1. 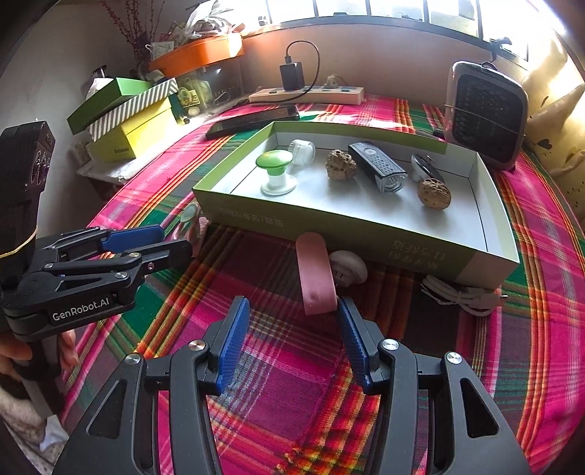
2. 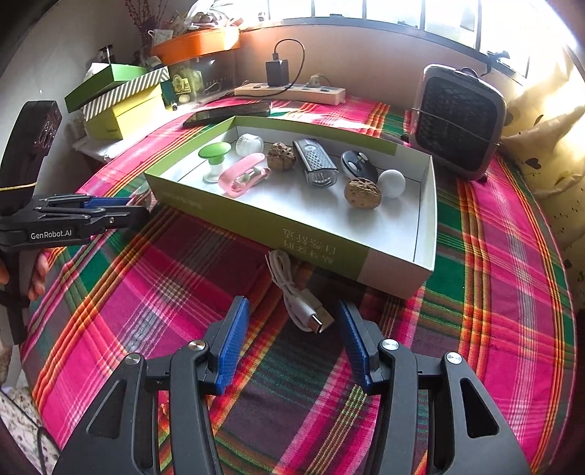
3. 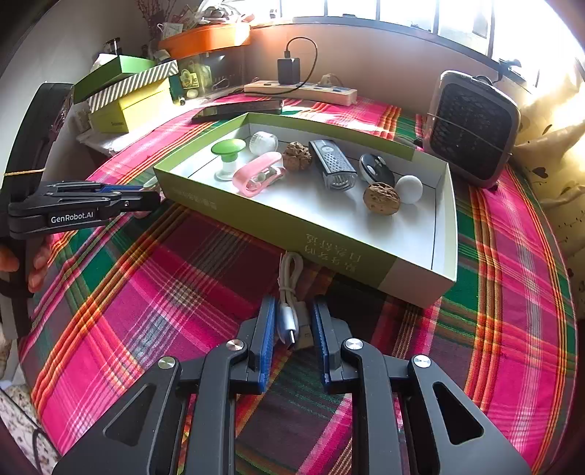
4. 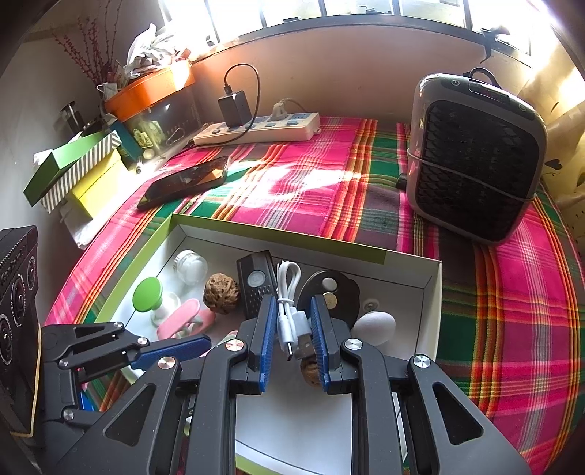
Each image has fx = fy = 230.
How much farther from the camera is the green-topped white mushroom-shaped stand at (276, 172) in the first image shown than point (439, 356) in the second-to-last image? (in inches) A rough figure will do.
3 inches
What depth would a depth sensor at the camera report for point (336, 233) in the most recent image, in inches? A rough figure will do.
8 inches
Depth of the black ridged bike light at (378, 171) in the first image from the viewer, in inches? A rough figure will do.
7 inches
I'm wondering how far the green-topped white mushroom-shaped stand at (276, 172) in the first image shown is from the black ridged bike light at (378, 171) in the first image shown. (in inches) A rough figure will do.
3 inches
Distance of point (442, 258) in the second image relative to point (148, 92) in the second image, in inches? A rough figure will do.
25 inches
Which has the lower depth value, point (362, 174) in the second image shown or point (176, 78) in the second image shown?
Point (362, 174) in the second image shown
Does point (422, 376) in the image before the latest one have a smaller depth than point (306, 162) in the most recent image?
Yes
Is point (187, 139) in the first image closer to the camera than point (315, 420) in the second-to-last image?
No
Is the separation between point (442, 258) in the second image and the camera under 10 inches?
Yes
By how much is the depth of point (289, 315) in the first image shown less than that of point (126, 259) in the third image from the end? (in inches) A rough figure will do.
1 inch
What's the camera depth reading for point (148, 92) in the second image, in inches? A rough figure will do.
15 inches
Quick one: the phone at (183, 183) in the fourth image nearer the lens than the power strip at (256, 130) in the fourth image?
Yes
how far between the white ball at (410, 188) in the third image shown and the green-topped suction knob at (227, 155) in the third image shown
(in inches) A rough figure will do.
6 inches
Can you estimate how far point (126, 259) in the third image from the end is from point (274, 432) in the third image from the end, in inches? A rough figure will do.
7 inches
